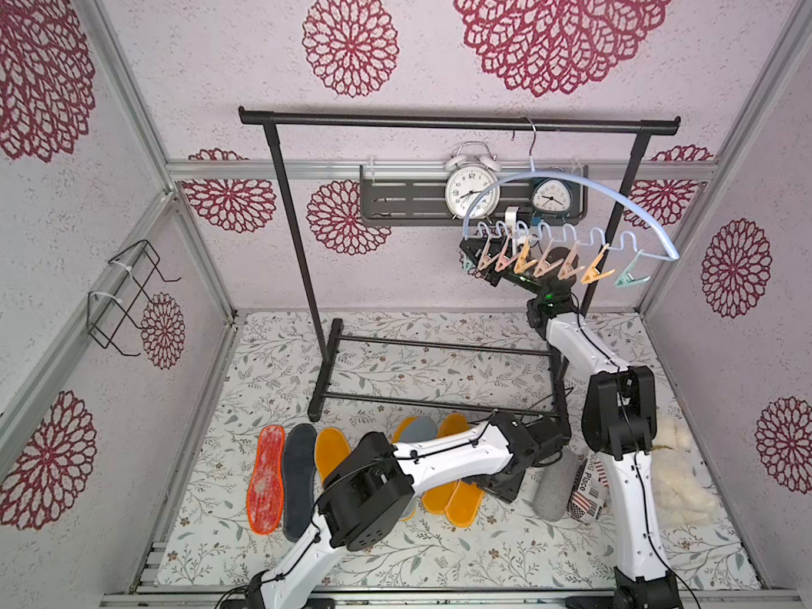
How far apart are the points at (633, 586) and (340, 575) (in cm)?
49.5
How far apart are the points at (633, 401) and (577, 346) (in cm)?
12.3
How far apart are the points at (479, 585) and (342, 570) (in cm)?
25.3
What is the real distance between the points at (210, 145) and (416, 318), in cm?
62.7
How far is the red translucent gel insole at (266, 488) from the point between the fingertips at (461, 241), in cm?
64.1
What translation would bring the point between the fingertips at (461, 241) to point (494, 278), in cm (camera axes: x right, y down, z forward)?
6.2, 8.0, -2.6
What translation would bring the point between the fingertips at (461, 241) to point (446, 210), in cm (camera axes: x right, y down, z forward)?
-2.5, -8.3, 6.8
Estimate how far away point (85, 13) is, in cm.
72.2
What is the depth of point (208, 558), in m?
0.828
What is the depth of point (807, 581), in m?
0.765
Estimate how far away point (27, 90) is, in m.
0.630
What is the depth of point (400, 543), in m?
0.843
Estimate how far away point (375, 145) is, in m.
0.924
